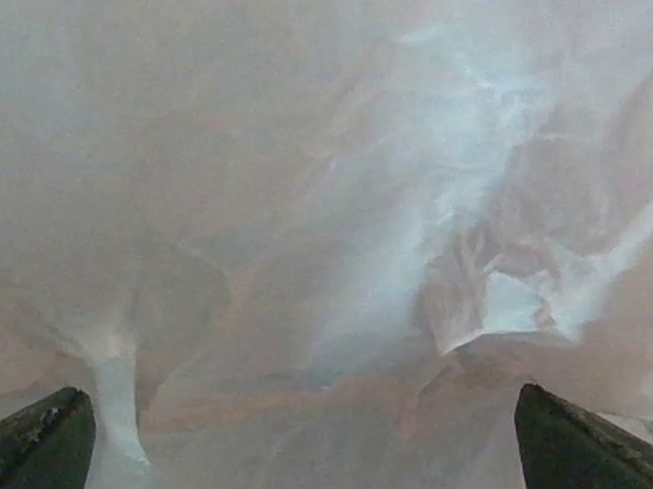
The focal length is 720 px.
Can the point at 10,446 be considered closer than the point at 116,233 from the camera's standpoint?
Yes

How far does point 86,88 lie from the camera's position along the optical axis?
132 millimetres

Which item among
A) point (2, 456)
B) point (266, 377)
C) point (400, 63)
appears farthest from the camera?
point (266, 377)

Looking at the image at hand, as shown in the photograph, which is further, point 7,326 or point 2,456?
point 7,326

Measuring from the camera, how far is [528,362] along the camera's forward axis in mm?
153

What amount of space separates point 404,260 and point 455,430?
0.042 m

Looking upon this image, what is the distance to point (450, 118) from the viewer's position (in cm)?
13.6

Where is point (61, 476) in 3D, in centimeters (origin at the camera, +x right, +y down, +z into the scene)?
(-4.8, 4.2, 12.6)

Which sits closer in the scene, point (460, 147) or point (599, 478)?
point (599, 478)

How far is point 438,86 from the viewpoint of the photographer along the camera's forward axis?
13.4cm

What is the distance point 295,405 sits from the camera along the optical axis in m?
0.159

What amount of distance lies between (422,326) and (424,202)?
2.7 cm

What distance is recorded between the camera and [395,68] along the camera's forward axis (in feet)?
0.436

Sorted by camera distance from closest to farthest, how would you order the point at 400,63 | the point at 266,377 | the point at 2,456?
1. the point at 2,456
2. the point at 400,63
3. the point at 266,377

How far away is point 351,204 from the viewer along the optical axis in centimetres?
14.0

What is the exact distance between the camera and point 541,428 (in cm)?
13.2

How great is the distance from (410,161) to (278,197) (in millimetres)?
26

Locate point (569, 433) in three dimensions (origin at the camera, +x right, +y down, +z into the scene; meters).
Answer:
(0.041, 0.032, 0.118)

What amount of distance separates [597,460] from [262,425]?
0.255ft

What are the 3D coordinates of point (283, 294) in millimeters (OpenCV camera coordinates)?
(-9, 10, 146)

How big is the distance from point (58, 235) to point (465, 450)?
0.098 metres

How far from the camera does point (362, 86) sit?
0.133 m
